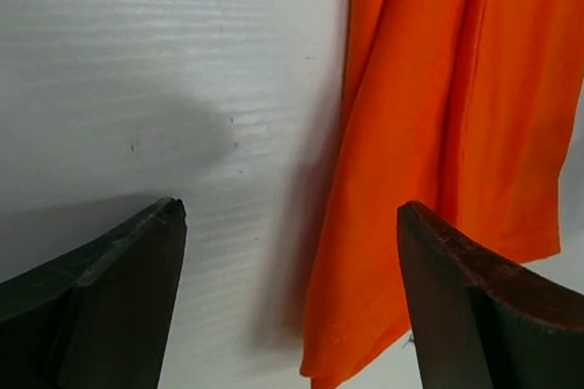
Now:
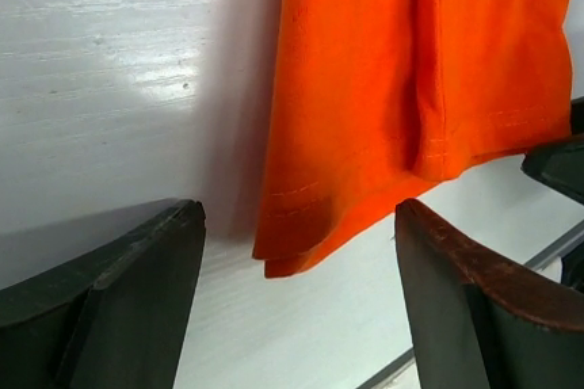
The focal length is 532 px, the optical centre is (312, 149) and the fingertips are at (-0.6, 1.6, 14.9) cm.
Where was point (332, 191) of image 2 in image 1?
[370, 304]
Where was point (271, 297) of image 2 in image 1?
out of view
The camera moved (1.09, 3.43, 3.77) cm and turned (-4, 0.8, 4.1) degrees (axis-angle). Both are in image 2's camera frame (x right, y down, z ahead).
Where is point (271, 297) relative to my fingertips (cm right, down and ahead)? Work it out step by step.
In image 1: out of view, so can't triangulate
Estimated depth ≈ 18.2 cm
Right of the camera = (x - centre x) × depth / focal length = (271 - 312) × 18.2 / 532 = -1.4 cm
Down from the camera = (y - centre y) × depth / focal length = (297 - 149) × 18.2 / 532 = 5.1 cm
From the fingertips = (right, down, depth) - fingertips = (-1.4, 5.1, 18.2) - (-0.6, 1.6, 14.9) = (-0.8, 3.5, 3.3) cm
If I closed now, would that point be between the fingertips? no
